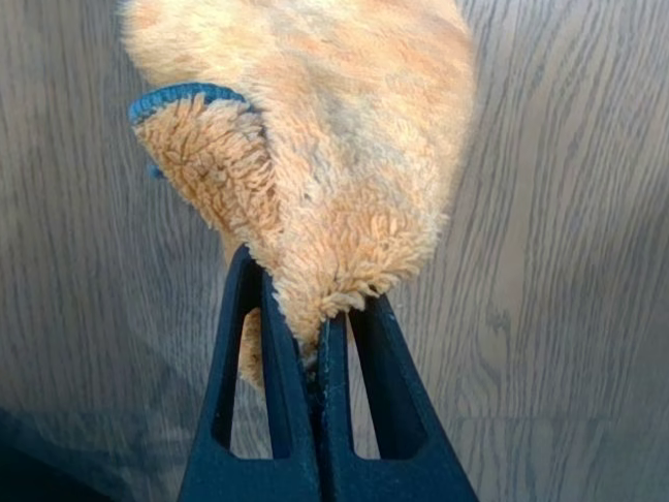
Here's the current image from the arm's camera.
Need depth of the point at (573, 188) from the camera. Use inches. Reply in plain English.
From where the picture was taken, the point at (573, 188) is about 18.2 in away.
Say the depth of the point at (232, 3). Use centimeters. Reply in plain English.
The point at (232, 3) appears at a camera distance of 17.5 cm.
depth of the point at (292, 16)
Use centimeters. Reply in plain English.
In camera coordinates, the point at (292, 16) has a depth of 17.6 cm.
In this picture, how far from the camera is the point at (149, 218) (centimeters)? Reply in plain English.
The point at (149, 218) lies at roughly 44.4 cm from the camera.
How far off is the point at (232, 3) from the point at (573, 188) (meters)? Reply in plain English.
distance from the point at (573, 188) to the point at (232, 3) is roughly 0.340 m
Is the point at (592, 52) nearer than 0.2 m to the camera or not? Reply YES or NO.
NO
